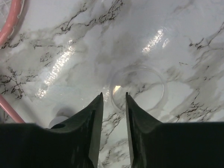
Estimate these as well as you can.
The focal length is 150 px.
Operator: Please report the distance between the fingertips and the pale pink frames @ (x=9, y=24). (Unit: metres)
Robot: 0.113m
